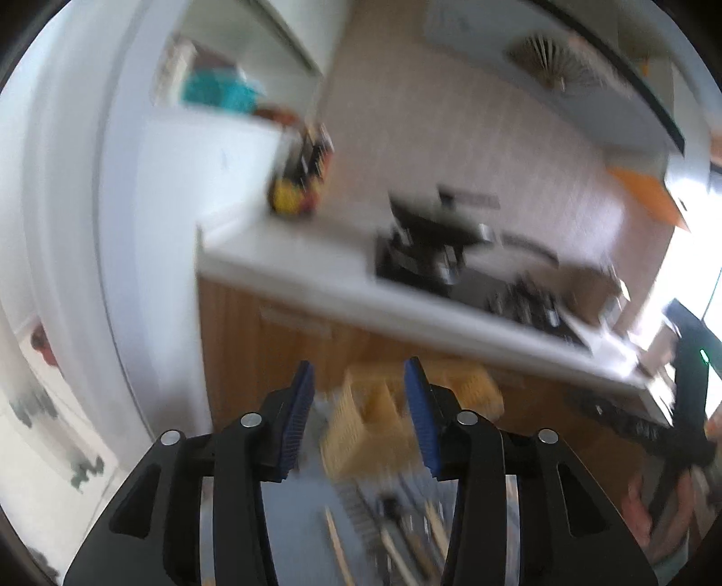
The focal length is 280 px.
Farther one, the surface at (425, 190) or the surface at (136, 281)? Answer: The surface at (425, 190).
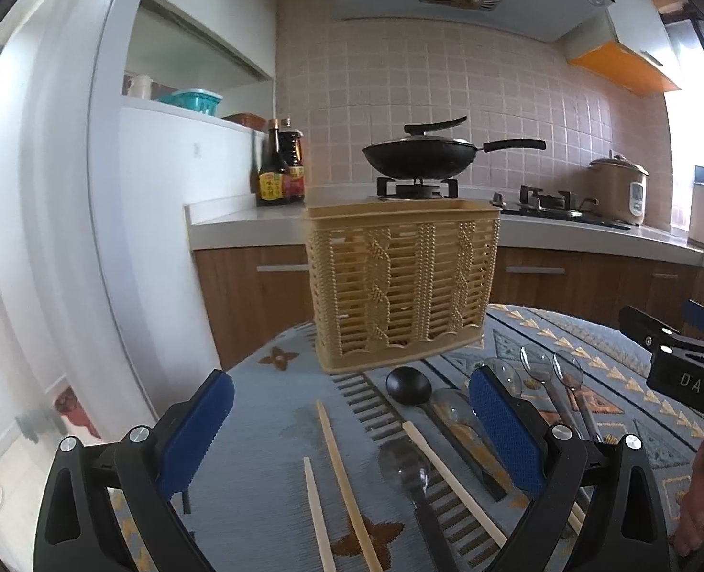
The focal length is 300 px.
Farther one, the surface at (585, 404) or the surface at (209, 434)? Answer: The surface at (585, 404).
